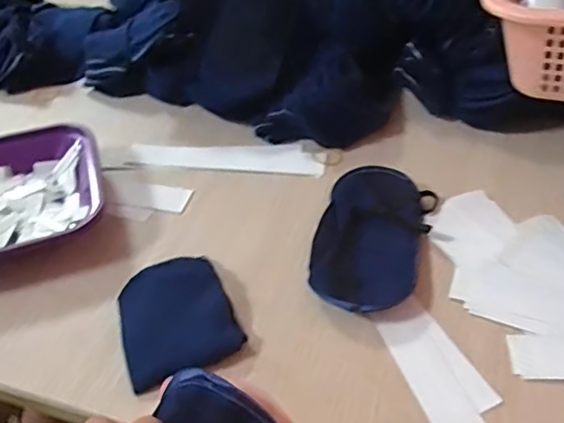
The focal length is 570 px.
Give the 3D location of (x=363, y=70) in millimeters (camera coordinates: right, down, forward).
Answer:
(94, -161, 657)

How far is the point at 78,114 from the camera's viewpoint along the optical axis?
2.338ft

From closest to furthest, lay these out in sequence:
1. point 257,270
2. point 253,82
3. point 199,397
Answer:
point 199,397 → point 257,270 → point 253,82

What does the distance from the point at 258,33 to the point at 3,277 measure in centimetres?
38.0

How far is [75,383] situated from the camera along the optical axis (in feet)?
1.439

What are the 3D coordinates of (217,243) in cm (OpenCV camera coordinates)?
(-6.0, 2.9, 53.4)

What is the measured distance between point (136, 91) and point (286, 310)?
1.305ft

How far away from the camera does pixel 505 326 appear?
447 millimetres

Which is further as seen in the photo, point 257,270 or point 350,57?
point 350,57

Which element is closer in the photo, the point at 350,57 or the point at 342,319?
the point at 342,319

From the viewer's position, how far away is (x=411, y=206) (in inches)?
21.27

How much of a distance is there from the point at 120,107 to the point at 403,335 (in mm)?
469

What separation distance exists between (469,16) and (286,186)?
269 millimetres

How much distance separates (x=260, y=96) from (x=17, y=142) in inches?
10.59

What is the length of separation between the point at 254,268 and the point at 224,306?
5.9 centimetres

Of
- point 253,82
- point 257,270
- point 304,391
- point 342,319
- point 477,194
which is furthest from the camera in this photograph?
point 253,82

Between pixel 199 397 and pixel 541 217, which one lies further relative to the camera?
pixel 541 217

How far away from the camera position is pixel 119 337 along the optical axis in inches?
17.88

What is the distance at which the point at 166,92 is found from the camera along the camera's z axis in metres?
0.712

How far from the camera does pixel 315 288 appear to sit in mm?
479

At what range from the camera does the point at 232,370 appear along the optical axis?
43.4 cm

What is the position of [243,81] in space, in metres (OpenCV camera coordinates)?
(-0.043, -0.146, 0.641)

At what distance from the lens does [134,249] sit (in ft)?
1.739
